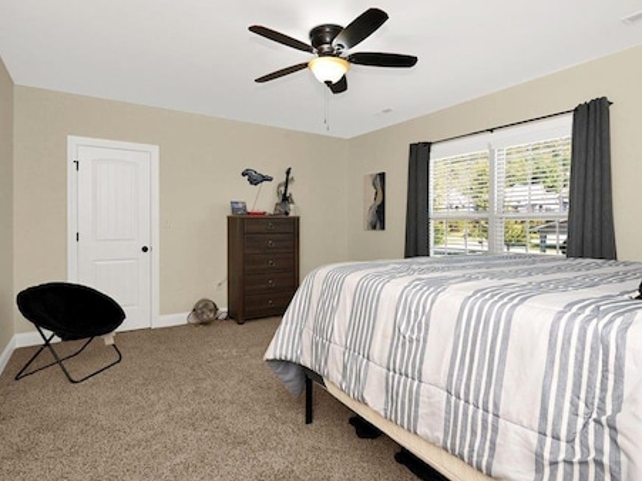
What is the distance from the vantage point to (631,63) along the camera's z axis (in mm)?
2997

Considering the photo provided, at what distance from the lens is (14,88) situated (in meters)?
3.62

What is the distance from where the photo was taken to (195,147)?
181 inches

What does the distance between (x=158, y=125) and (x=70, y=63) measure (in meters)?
1.23

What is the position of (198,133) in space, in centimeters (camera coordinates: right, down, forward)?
(-147, -130, 463)

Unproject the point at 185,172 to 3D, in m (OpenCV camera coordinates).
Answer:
(-1.60, -0.80, 4.55)

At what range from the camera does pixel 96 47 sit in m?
2.91

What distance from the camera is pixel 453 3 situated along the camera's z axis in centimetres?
239

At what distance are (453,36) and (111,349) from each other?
3.89 metres

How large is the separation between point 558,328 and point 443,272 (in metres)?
0.85

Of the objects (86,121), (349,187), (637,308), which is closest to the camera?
(637,308)

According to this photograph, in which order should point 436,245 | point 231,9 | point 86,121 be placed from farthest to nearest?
1. point 436,245
2. point 86,121
3. point 231,9

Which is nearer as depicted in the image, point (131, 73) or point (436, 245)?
point (131, 73)

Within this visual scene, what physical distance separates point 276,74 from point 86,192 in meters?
2.57

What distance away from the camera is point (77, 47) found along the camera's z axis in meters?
2.90

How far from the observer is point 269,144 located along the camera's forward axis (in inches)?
203

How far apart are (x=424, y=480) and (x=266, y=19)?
2.75 meters

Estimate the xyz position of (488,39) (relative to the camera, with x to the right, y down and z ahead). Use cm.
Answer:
(123, -148, 284)

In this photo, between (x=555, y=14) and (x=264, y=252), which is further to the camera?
(x=264, y=252)

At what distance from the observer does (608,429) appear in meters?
0.96

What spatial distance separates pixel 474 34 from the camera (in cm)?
278

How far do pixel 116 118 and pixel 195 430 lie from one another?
11.2ft
